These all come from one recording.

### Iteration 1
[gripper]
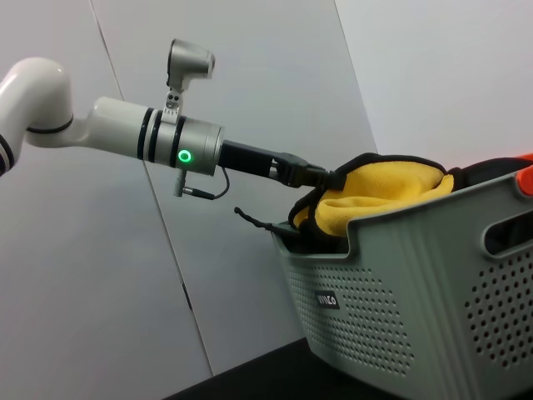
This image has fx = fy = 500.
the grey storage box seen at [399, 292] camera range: 45.1 cm.

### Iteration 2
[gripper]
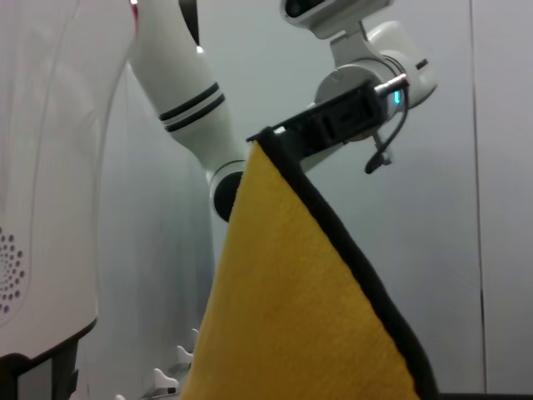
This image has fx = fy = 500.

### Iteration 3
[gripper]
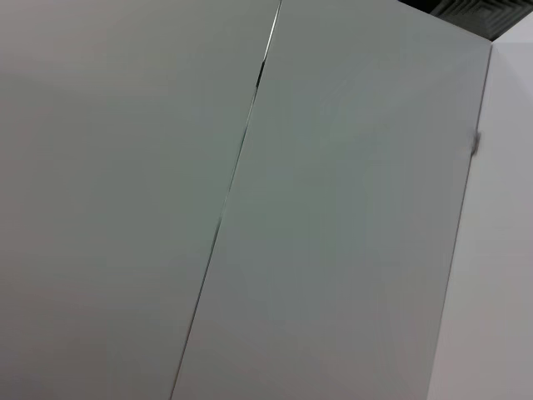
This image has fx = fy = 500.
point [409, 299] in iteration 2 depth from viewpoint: 75.1 cm.

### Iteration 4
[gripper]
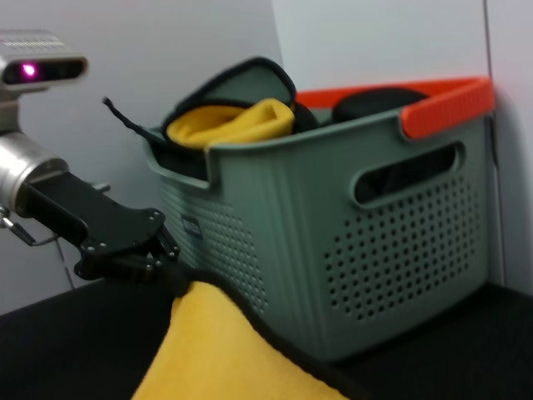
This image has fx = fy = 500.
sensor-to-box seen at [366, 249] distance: 39.4 cm.
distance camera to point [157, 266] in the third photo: 71.7 cm.
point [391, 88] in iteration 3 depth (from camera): 83.5 cm.
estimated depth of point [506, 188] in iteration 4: 46.5 cm.
